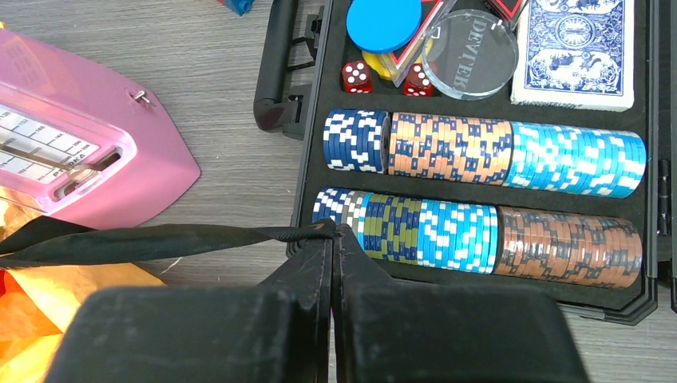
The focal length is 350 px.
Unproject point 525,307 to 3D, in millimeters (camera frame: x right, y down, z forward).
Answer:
(18, 11, 33)

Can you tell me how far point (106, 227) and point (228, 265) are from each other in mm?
101

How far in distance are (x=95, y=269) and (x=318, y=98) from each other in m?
0.18

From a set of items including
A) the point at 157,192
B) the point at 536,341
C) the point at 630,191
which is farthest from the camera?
the point at 157,192

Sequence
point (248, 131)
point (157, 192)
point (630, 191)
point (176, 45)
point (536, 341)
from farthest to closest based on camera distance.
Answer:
point (176, 45) → point (248, 131) → point (157, 192) → point (630, 191) → point (536, 341)

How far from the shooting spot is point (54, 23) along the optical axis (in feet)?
1.11

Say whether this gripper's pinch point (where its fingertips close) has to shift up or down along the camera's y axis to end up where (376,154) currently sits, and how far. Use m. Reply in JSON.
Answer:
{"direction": "up", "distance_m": 0.039}

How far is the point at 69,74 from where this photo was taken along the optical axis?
0.22 meters

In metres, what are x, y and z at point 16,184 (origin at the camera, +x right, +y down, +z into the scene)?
(-0.202, -0.005, 0.213)

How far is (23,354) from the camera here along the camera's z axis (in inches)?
8.45

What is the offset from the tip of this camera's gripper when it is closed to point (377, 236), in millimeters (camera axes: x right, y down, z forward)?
(24, 8, 46)

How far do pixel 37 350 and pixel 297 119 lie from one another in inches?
8.78

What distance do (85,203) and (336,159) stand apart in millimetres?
176

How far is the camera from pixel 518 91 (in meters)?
0.21

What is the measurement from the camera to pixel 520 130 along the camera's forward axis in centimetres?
19.4

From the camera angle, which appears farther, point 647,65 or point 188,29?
point 188,29

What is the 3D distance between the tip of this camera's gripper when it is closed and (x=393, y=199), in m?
0.07

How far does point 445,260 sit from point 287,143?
157 mm

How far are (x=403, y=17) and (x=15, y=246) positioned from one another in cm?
31.5

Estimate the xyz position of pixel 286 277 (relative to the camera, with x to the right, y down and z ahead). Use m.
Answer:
(-0.014, 0.021, 0.086)

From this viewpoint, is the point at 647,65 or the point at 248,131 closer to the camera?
the point at 647,65

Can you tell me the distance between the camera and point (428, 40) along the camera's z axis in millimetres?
217

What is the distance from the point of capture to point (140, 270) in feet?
0.85

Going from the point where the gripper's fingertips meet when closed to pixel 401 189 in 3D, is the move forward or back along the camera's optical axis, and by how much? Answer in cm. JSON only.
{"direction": "forward", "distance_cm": 6.1}

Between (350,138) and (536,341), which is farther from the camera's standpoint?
(350,138)

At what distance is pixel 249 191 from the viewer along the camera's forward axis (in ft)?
0.92

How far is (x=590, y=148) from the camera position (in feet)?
0.61
